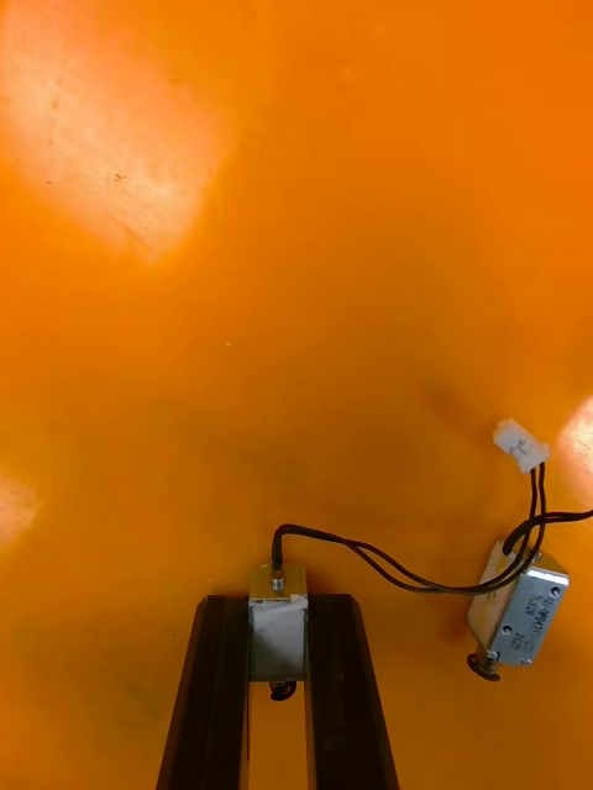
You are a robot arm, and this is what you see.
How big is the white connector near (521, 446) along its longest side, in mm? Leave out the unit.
10
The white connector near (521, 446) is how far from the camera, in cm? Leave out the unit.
9.0
